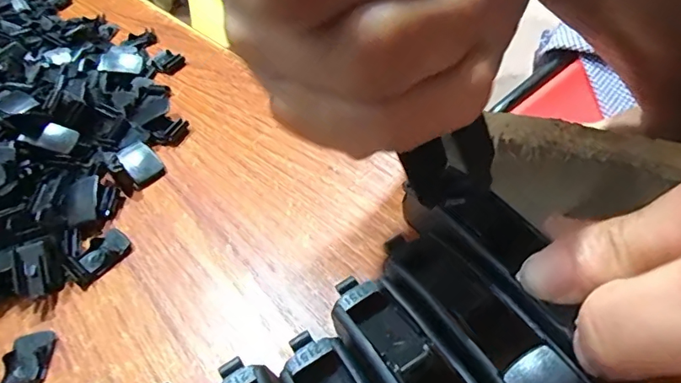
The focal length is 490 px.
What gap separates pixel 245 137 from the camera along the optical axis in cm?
19.4

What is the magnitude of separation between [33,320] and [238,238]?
0.221 feet

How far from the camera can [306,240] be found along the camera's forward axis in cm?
15.4

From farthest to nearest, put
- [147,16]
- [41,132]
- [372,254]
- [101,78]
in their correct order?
1. [147,16]
2. [101,78]
3. [41,132]
4. [372,254]

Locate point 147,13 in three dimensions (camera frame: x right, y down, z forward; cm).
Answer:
(-11.4, -10.5, 29.0)

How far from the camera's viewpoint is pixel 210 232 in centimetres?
16.4

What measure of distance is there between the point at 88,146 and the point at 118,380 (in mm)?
105

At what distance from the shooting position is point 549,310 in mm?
107

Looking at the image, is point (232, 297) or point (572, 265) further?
point (232, 297)

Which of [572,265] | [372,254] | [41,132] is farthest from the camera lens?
[41,132]

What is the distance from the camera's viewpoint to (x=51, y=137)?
0.196 meters

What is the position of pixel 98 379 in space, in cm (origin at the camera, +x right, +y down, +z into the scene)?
(-6.6, 5.1, 13.4)

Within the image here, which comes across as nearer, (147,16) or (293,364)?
(293,364)

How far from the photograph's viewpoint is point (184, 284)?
151 mm

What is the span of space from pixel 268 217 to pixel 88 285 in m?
0.061

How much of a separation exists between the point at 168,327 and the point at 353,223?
62 mm

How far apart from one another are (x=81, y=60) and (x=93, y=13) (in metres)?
0.083

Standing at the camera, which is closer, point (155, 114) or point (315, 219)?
point (315, 219)

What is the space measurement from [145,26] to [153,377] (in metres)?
0.213

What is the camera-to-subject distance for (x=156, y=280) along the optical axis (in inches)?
6.07

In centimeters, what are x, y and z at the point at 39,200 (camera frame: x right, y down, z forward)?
(-10.8, 0.3, 17.7)

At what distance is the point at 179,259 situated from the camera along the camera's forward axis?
0.159 meters

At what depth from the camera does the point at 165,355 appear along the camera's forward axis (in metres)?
0.135
